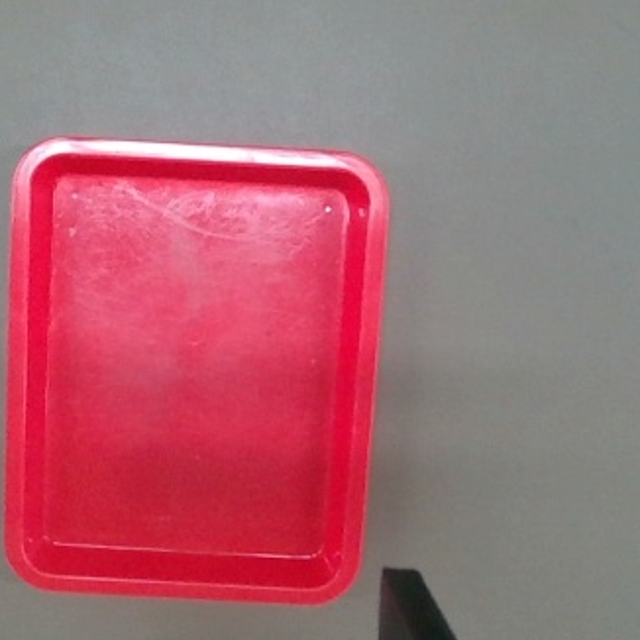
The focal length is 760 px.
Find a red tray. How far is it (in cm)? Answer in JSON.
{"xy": [195, 285], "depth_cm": 56.8}
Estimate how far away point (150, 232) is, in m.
0.564
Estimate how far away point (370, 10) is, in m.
0.547
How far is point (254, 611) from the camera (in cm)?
59.6
